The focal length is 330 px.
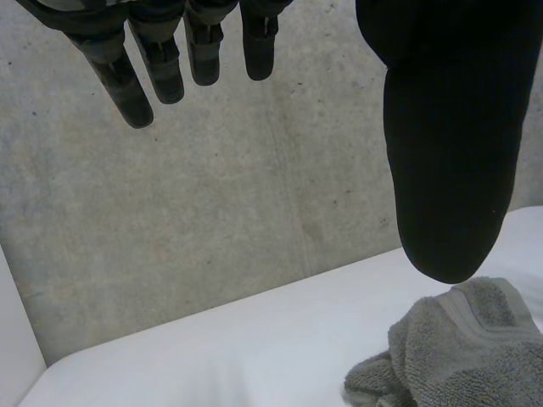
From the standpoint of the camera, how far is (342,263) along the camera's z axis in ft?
2.575

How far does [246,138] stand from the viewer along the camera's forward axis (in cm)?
70.7

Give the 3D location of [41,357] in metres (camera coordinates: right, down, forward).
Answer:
(-0.445, 0.293, 0.638)

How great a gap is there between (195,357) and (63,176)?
424mm

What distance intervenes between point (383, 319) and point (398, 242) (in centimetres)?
29.7

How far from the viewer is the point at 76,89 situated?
2.055 ft

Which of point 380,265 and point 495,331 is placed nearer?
point 495,331

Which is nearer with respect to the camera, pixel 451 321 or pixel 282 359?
pixel 451 321

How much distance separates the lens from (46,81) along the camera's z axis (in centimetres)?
61.5

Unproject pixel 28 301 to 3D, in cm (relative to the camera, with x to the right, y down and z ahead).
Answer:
(-47.6, 18.6, 64.4)

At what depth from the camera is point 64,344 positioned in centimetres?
66.7

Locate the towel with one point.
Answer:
(462, 351)

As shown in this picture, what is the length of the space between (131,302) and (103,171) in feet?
0.896

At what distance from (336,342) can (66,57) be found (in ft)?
2.303

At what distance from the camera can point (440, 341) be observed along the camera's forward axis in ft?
1.019

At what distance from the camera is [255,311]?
2.211 ft

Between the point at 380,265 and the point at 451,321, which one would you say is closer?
the point at 451,321

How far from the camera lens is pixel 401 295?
2.032 ft
